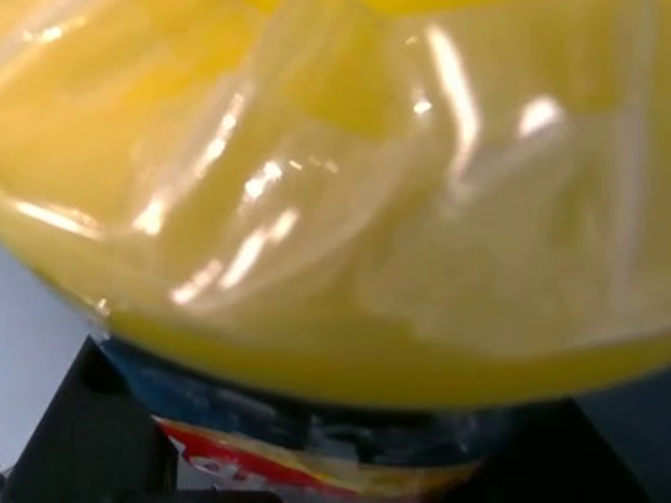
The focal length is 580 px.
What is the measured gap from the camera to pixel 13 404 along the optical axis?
1.22 m

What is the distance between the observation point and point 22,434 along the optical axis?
1192 mm

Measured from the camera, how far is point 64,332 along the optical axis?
1.30m

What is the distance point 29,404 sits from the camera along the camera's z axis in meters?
1.22
